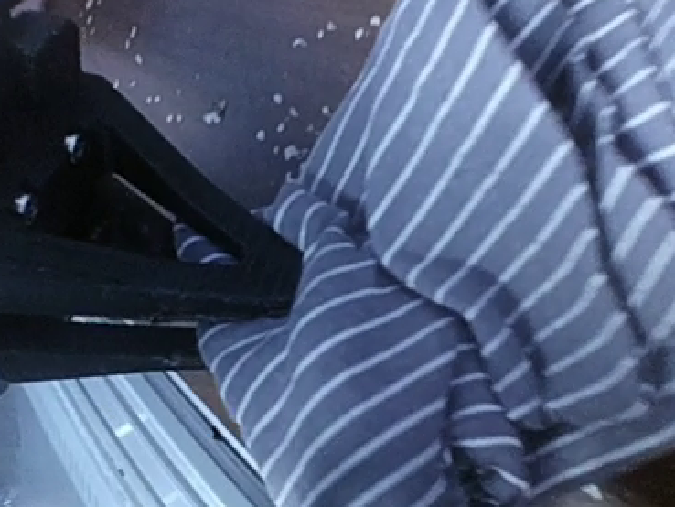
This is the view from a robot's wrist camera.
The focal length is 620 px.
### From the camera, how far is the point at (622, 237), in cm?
approx. 8.8 centimeters

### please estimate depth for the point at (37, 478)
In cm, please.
approx. 45.9 centimeters

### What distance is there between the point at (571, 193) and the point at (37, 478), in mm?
approx. 508 millimeters

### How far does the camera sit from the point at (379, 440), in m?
approx. 0.101 meters

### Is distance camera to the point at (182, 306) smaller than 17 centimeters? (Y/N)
Y

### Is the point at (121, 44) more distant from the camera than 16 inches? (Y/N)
N

